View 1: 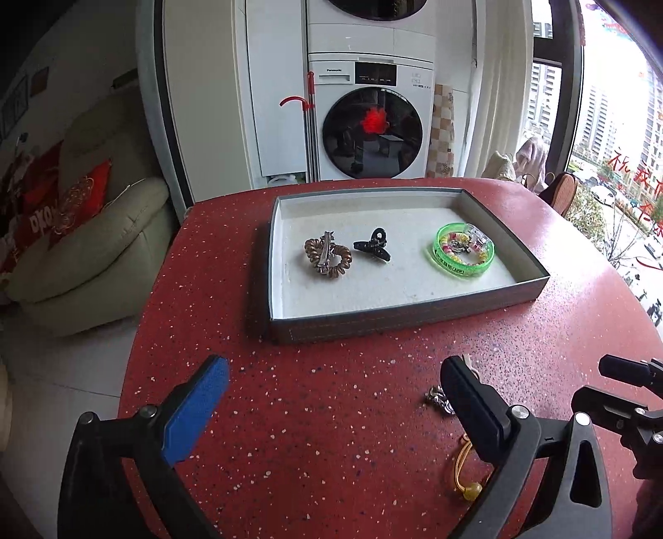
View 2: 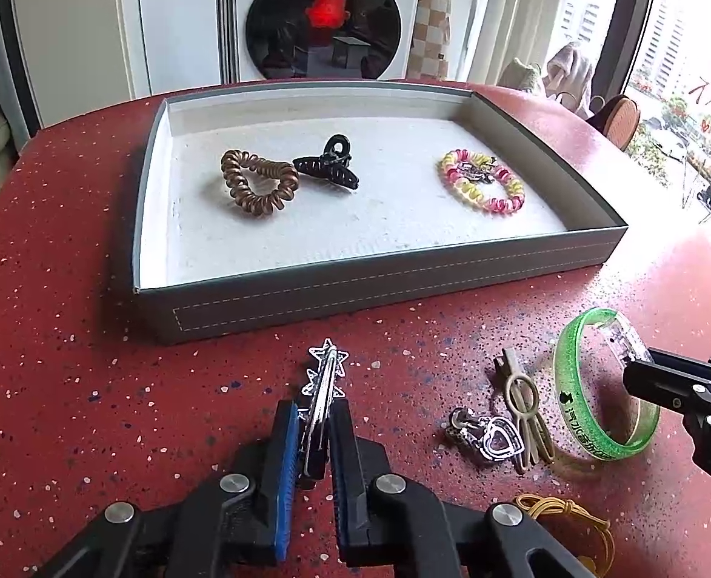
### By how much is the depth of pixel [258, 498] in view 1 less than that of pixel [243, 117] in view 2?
158 millimeters

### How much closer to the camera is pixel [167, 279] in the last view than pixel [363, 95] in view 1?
755 millimeters

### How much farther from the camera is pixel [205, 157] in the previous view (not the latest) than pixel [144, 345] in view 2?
634 millimeters

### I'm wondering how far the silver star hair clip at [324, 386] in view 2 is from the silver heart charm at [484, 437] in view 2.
66 millimeters

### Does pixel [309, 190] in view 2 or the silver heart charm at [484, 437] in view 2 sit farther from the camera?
Pixel [309, 190] in view 2

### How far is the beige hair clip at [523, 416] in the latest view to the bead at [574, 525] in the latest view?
56 millimeters

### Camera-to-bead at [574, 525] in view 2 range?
114 millimeters

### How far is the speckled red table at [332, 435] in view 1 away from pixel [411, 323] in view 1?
113 millimeters

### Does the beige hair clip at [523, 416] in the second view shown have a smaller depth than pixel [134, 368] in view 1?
Yes

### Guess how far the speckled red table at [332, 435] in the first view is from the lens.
154 millimeters

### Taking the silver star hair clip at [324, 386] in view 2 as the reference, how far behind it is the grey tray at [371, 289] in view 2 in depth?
26 millimeters

